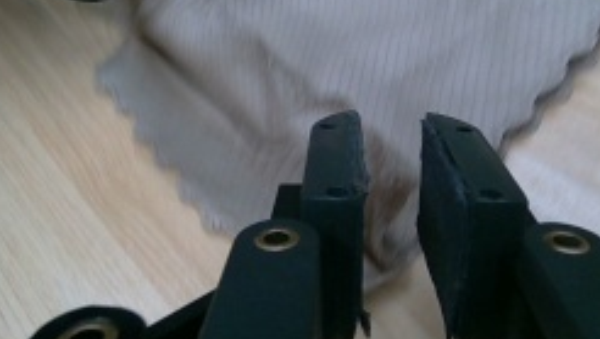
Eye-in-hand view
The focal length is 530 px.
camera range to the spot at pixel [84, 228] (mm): 158
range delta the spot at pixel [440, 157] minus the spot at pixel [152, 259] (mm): -64
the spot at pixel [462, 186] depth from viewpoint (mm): 74
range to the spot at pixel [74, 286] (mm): 150
